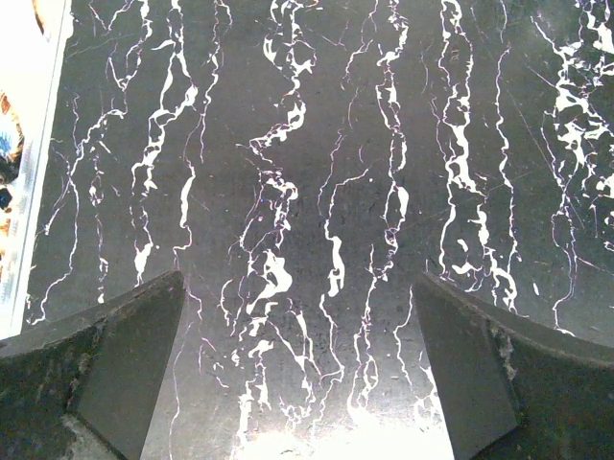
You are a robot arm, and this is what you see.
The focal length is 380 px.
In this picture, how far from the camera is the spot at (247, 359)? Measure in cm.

approximately 32.6 cm

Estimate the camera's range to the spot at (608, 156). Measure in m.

approximately 0.326 m

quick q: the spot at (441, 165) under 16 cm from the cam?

no

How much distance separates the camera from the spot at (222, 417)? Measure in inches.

approximately 12.6 in

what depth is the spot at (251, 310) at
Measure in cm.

approximately 33.1 cm

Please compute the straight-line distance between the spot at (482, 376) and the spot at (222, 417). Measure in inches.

approximately 11.1 in

